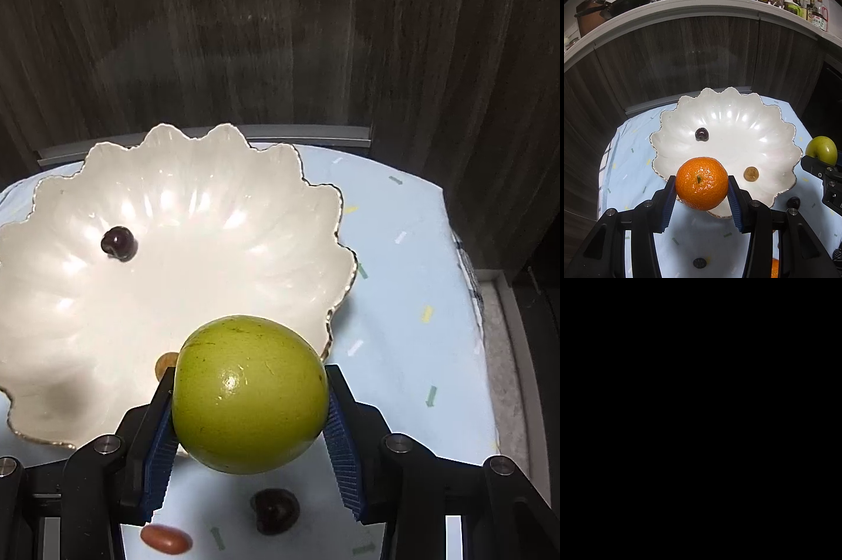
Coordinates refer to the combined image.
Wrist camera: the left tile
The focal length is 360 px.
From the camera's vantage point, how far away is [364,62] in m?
0.42

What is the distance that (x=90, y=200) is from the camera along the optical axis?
30.1 cm

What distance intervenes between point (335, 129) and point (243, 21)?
21.1cm

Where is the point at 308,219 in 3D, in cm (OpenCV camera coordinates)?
(2.2, -4.5, 26.8)

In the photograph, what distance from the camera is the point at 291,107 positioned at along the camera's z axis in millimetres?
484

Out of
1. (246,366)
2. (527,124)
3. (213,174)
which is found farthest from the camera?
(527,124)

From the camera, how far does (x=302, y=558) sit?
17.2 centimetres

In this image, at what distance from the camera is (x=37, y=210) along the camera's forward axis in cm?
27.0

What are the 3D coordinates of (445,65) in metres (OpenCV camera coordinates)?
(0.236, -0.294, 0.402)

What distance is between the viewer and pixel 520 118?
445 millimetres

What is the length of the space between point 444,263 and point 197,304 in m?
0.21

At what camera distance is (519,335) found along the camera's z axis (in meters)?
0.70

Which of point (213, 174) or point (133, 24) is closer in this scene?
point (213, 174)

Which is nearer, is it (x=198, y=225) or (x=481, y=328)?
(x=481, y=328)

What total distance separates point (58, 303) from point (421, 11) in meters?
0.53

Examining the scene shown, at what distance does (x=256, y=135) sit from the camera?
51.0cm

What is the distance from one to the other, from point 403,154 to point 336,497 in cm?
51.0
